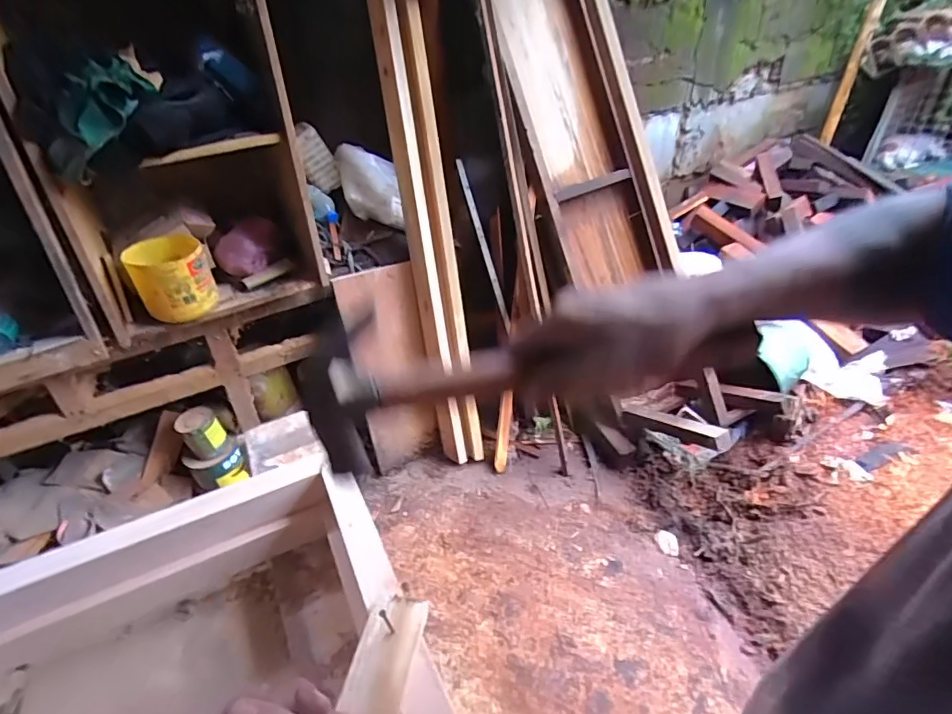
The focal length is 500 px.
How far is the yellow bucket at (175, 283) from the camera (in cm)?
122.0
